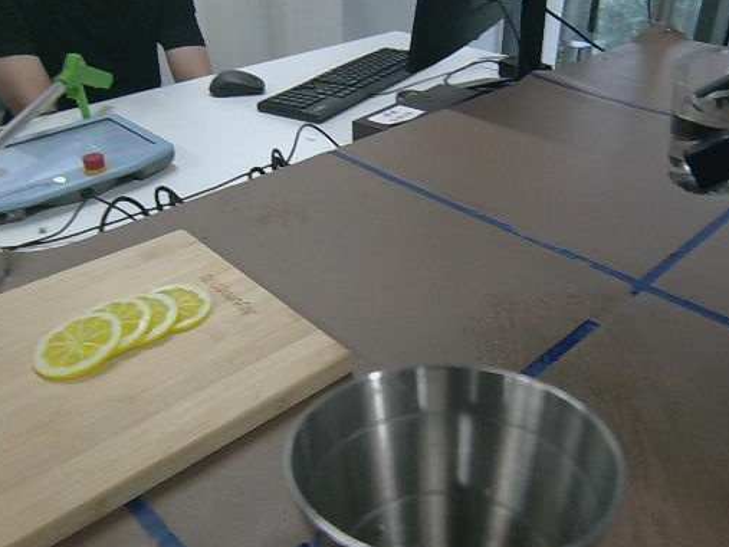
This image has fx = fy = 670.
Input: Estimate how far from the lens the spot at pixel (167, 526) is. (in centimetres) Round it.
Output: approximately 36 centimeters
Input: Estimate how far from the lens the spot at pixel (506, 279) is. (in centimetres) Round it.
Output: approximately 55 centimeters
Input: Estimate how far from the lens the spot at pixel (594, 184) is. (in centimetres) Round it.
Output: approximately 70 centimeters
